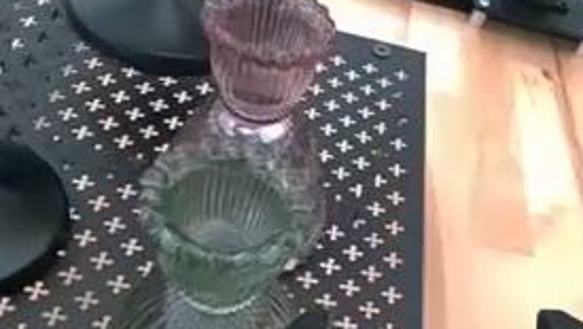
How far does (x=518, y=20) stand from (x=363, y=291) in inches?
17.36

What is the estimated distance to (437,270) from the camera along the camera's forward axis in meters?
0.434

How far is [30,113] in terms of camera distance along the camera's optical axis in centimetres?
28.5

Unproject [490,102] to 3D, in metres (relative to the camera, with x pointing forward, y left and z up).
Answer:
(0.559, -0.165, 0.051)

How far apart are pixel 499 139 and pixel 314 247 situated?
0.315 meters

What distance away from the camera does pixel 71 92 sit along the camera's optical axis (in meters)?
0.296

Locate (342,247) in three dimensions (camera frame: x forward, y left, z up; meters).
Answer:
(0.264, -0.020, -0.032)

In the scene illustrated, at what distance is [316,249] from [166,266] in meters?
0.111

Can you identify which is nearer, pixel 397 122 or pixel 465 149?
pixel 397 122

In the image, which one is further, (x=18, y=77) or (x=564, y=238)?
(x=564, y=238)

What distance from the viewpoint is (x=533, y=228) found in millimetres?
473

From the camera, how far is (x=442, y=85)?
562mm

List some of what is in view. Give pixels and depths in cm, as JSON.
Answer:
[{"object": "rack", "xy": [352, 115], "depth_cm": 31.5}]

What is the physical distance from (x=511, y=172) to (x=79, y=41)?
12.87 inches

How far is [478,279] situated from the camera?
436 millimetres

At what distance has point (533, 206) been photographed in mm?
488

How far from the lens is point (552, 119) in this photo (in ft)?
1.831

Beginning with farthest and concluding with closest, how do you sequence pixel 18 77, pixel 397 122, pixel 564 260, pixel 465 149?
pixel 465 149, pixel 564 260, pixel 397 122, pixel 18 77
